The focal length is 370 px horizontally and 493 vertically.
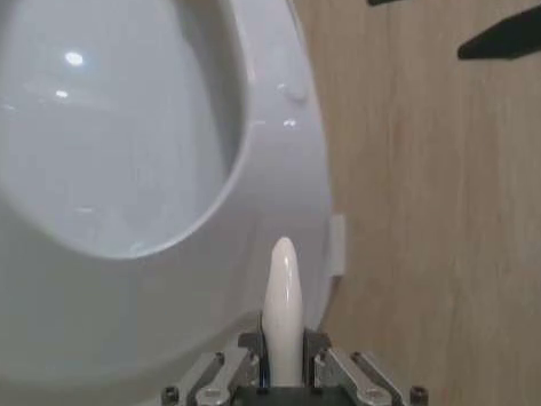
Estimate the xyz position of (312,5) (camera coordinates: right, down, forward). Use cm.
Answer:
(9.6, -34.2, 87.9)

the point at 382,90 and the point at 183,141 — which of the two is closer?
the point at 183,141

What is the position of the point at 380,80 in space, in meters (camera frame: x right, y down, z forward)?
(0.204, -0.171, 0.706)

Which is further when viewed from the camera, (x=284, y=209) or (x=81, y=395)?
(x=284, y=209)

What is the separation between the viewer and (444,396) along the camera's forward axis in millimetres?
556

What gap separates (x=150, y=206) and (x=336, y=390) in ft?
0.759

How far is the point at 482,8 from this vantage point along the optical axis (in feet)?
1.858

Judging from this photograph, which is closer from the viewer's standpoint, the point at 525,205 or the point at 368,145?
the point at 525,205

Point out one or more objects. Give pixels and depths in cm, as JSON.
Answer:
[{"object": "toilet brush", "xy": [284, 310], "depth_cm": 17.4}]

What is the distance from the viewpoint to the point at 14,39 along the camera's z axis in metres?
0.288

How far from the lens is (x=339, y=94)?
789mm

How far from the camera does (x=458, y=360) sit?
546 mm

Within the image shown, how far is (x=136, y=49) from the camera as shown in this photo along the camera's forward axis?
35.1 centimetres

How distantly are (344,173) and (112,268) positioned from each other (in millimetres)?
584

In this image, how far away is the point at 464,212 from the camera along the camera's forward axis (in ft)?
1.833

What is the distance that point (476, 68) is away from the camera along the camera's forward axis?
56.4 centimetres

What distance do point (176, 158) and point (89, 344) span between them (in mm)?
151

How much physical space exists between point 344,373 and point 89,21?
317 millimetres
